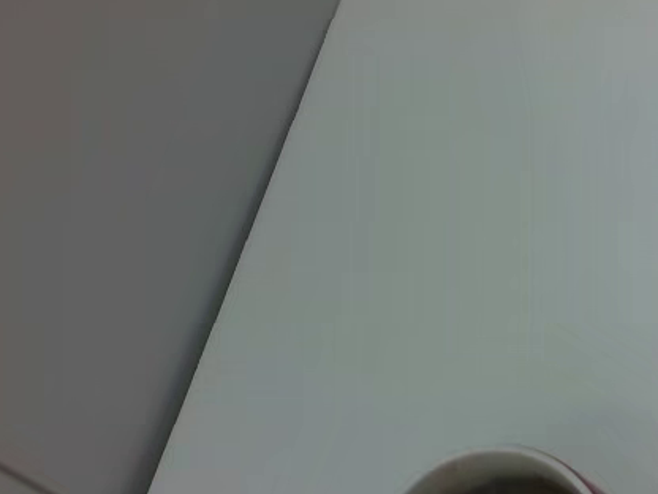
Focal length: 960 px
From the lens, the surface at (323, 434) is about 0.451m away.
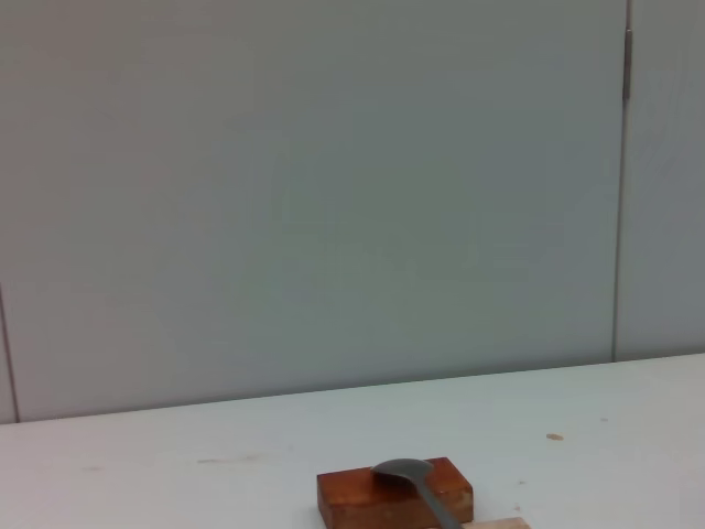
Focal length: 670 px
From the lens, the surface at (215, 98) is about 0.392m away.
